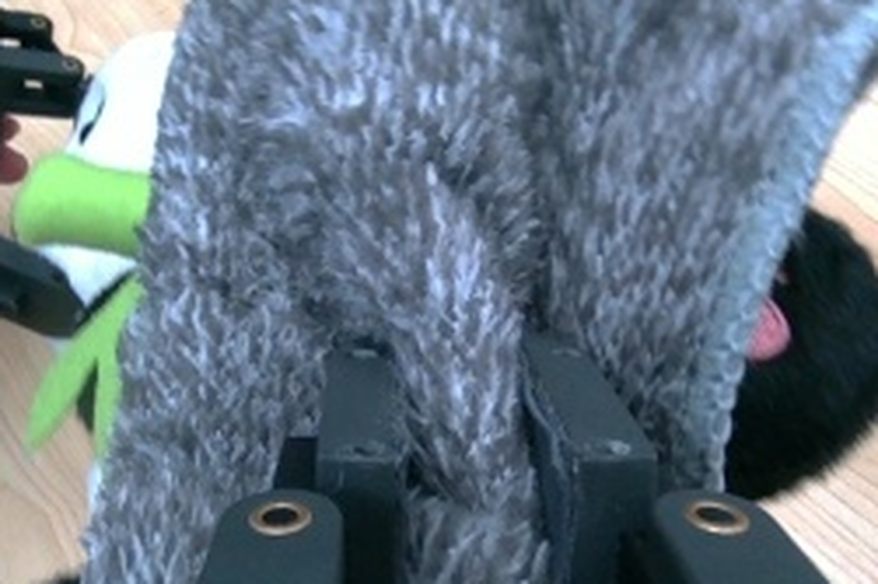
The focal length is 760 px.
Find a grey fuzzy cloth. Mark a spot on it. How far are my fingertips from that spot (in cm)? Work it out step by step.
Where the fingertips would meet: at (450, 397), depth ≈ 11.2 cm
Grey fuzzy cloth: at (498, 127), depth ≈ 10.5 cm
Ahead = object depth - fingertip depth = 10.5 - 11.2 = -0.7 cm
Right of the fingertips ≈ 0.6 cm
Down from the fingertips ≈ -3.8 cm
Straight-line distance = √(ahead² + right² + down²) = √((-0.7)² + 0.6² + (-3.8)²) = 3.9 cm
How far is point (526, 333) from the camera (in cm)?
10.6
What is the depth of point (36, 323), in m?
0.206
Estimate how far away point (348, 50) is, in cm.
10.6
